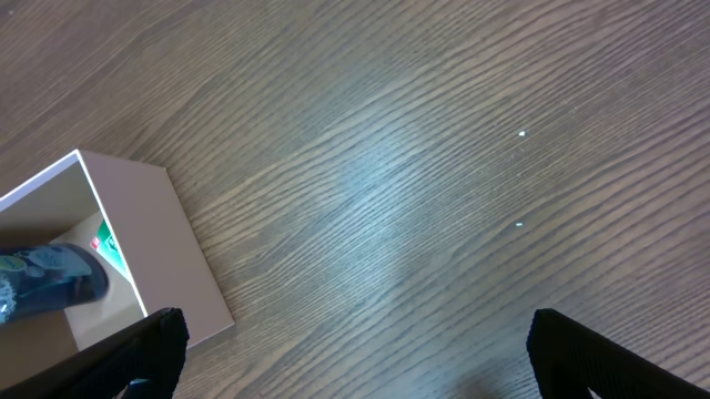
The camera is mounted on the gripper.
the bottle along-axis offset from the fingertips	20.6 cm
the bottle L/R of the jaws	left
